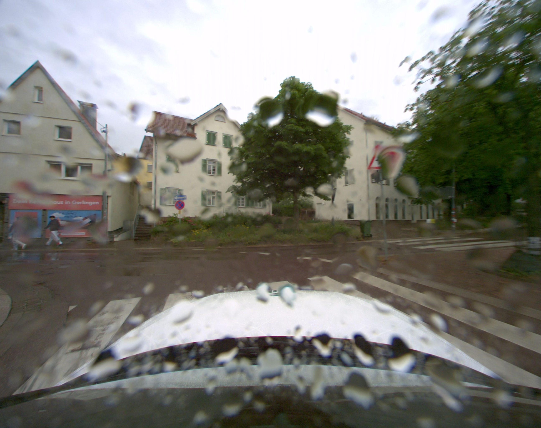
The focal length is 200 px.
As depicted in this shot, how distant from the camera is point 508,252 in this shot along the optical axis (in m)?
4.83

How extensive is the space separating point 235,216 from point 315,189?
21.1 ft

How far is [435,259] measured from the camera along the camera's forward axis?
19.7 feet

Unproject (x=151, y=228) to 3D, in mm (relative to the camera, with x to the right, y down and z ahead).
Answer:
(-9335, 1161, 15390)

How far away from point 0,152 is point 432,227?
95.2ft

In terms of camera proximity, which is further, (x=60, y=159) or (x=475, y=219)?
(x=475, y=219)

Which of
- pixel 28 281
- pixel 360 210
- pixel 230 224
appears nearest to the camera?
pixel 28 281

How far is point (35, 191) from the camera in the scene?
13.0 meters

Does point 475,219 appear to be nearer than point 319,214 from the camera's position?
Yes

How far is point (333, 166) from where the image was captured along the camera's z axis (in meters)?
10.6

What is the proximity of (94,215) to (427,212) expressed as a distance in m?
34.9

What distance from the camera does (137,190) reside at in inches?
966

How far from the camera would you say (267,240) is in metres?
11.2

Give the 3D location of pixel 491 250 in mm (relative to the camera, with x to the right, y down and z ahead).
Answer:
(7486, 1287, 6989)

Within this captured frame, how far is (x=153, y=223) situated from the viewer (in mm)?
15447

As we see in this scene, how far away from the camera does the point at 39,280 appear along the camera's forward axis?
5.34 m

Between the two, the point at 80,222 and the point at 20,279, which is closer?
the point at 20,279

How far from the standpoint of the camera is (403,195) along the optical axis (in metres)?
23.9

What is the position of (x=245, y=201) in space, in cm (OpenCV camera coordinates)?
(-265, -107, 1895)

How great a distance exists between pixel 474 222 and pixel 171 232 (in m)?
23.0

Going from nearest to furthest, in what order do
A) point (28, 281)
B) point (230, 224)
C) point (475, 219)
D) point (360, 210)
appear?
point (28, 281)
point (230, 224)
point (475, 219)
point (360, 210)

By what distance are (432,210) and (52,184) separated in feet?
127

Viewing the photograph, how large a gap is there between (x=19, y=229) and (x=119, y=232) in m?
5.92
